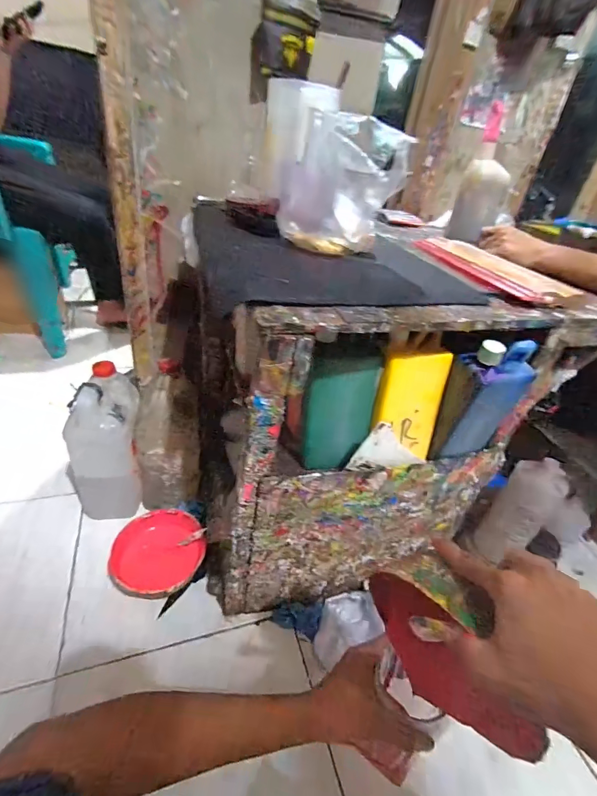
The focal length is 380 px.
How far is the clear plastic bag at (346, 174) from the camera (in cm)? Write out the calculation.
Edge pixels: (371, 116), (308, 251)
Physical size ≈ 22.1 cm
Size in pixels = √((371 - 308)² + (251 - 116)²) = 149 px
Distance from the camera = focal length · physical size / size in pixels = 380 · 22.1 / 149 = 56.4 cm
